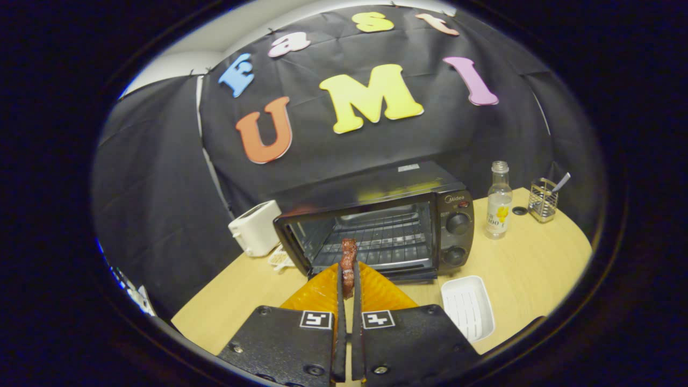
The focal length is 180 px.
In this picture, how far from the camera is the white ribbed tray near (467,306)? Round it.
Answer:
Maybe 17 centimeters.
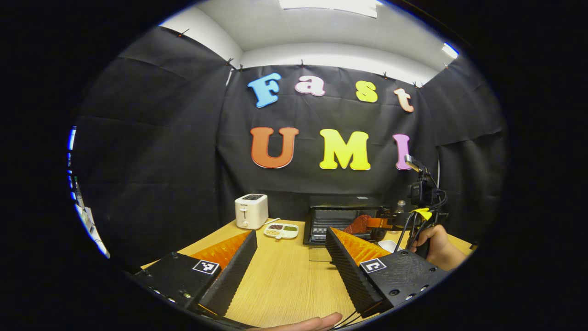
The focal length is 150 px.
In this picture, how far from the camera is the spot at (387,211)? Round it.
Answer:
Maybe 43 centimeters.
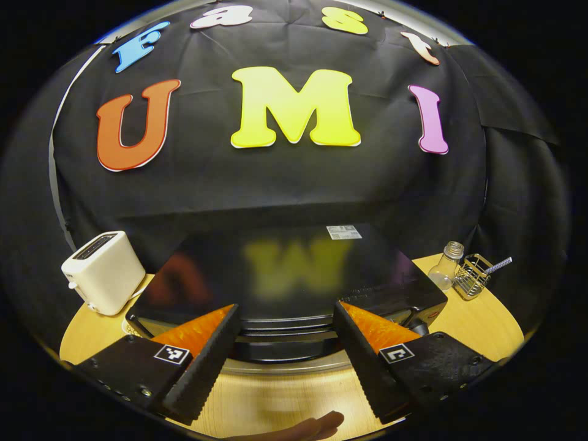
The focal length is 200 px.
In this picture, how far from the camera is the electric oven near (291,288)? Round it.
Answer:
Maybe 17 centimeters.
